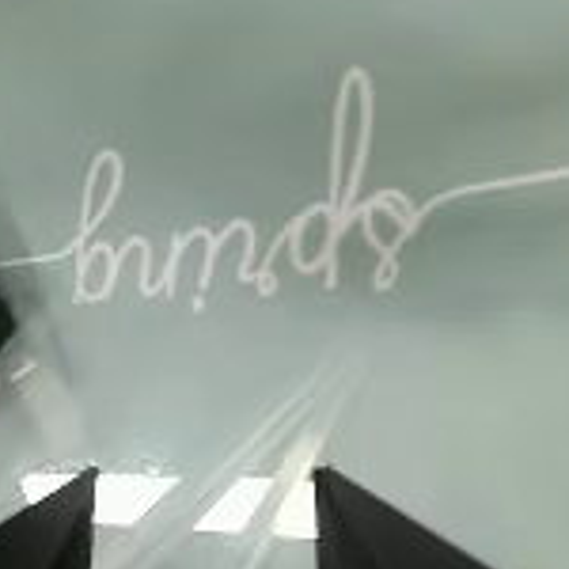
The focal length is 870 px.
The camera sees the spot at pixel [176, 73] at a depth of 0.204 m.
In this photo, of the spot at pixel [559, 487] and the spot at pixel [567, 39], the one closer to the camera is the spot at pixel [567, 39].
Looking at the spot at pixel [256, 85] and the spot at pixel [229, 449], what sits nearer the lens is the spot at pixel [256, 85].
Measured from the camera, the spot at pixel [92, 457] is 0.263 m away.
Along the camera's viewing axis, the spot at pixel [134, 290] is 0.232 m out.
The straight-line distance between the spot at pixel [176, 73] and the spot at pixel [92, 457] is 0.123 m.
